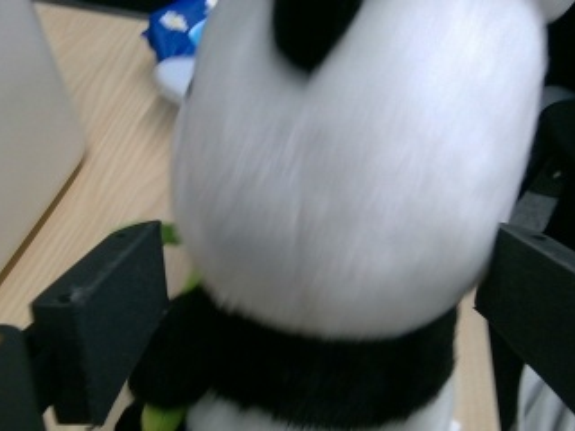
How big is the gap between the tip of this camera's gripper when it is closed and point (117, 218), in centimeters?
22.0

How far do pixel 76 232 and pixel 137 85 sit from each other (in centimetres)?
17.3

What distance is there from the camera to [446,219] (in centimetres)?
8.8

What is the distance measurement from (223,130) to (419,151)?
0.144 feet

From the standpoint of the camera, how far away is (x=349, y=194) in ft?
0.28

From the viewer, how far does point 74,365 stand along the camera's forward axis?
6.4 cm

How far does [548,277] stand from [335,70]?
59mm

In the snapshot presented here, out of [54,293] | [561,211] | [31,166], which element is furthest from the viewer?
[561,211]

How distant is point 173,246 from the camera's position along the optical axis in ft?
0.91

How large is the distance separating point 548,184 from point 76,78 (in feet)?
4.64

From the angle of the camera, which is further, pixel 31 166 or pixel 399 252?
pixel 31 166

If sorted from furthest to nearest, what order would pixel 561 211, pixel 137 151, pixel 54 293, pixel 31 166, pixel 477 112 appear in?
pixel 561 211 → pixel 137 151 → pixel 31 166 → pixel 477 112 → pixel 54 293

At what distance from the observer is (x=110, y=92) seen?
1.210ft

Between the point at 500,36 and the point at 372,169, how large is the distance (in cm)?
4.4

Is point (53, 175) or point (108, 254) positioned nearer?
point (108, 254)

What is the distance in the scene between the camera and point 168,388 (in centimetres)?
12.2

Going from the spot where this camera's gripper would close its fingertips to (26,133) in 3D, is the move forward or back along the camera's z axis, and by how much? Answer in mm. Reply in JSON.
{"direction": "forward", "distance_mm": 127}

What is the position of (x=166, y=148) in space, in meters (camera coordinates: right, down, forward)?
(-0.104, -0.057, 0.333)

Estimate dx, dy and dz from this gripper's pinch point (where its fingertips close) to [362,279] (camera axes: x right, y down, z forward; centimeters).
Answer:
(0.7, 0.7, -2.4)

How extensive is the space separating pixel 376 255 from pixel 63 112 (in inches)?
10.61

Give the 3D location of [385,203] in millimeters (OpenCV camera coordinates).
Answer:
(21, -3, 84)

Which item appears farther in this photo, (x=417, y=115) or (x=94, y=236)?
(x=94, y=236)

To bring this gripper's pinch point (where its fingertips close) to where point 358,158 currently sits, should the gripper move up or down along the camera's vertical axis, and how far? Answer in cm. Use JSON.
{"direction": "up", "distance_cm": 2.0}

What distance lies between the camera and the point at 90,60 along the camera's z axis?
39.6 cm

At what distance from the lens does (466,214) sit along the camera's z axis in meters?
0.09

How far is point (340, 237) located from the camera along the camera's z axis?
0.285ft

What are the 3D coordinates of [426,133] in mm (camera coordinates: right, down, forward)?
(30, -18, 83)
